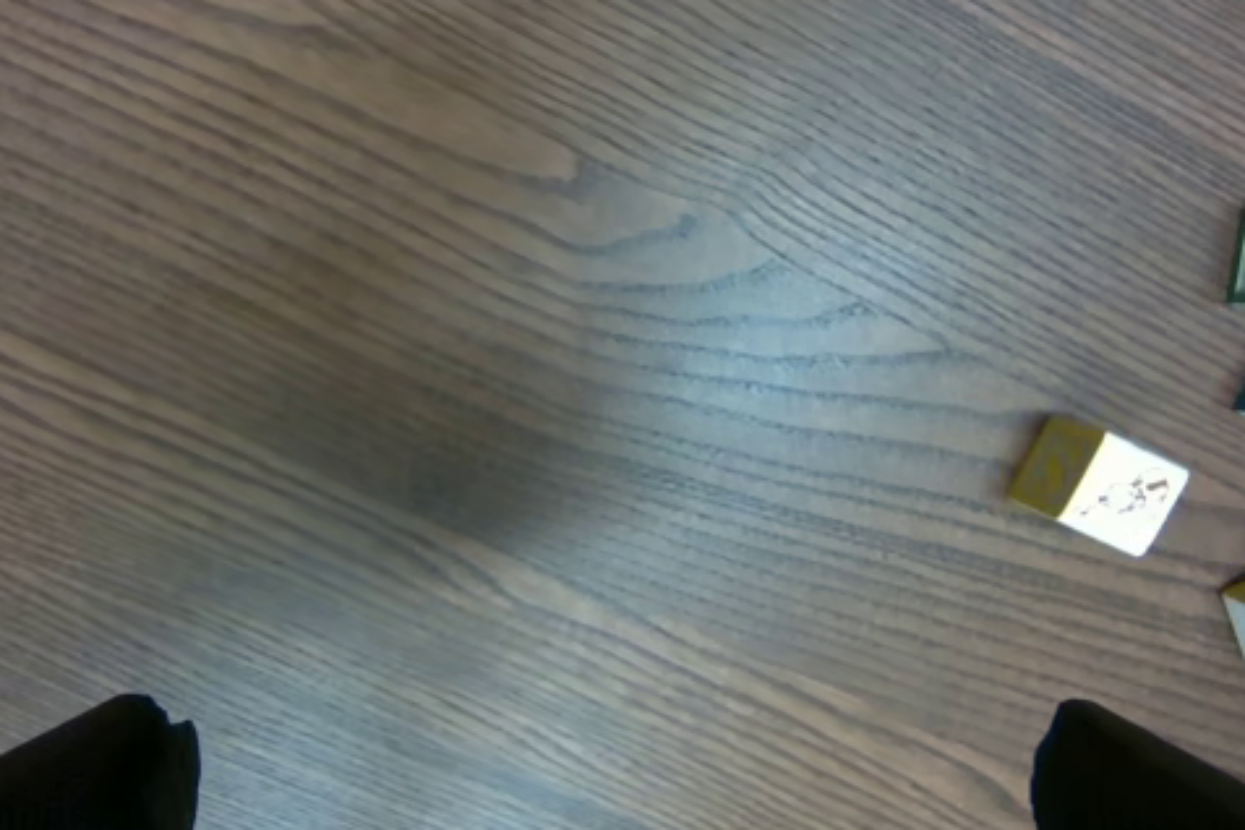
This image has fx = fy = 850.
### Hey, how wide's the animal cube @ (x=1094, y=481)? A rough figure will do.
about 0.03 metres

